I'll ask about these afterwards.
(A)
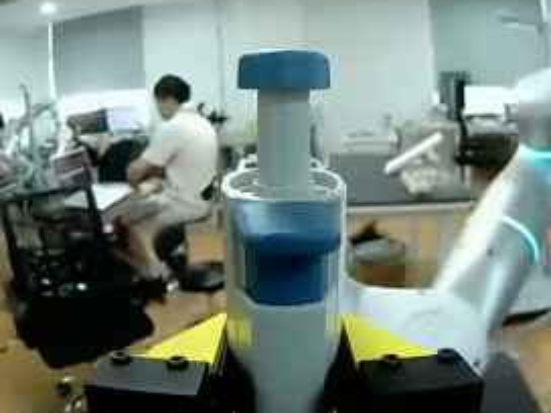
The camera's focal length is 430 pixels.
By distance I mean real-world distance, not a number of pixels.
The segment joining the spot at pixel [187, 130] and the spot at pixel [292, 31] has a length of 2.97 m.
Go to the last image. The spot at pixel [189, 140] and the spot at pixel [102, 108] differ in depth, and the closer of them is the spot at pixel [189, 140].
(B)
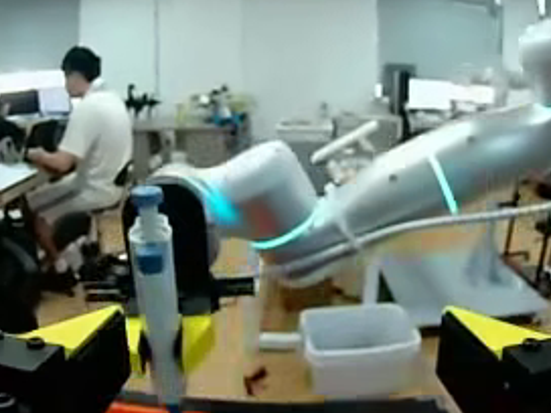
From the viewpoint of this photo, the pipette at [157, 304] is 0.24 m away.
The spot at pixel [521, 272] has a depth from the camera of 2.35 m.
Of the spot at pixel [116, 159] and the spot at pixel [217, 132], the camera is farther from the spot at pixel [217, 132].
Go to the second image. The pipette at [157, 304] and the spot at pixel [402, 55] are 5.23 m apart.
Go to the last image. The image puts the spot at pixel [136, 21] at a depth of 4.73 m.
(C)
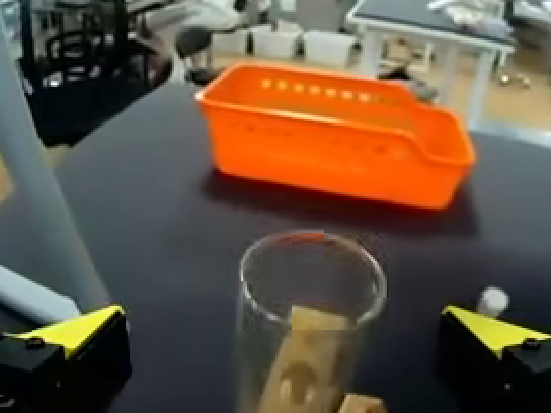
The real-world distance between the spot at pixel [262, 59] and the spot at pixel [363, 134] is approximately 3.36 m.
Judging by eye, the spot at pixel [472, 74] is 3.70 m from the camera.
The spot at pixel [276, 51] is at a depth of 3.50 m.
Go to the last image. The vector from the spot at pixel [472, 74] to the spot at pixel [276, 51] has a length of 1.92 m.
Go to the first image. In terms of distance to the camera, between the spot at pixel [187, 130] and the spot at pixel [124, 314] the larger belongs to the spot at pixel [187, 130].
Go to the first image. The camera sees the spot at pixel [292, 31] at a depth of 4.87 m.
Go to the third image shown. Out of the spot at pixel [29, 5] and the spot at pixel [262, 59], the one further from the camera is the spot at pixel [262, 59].
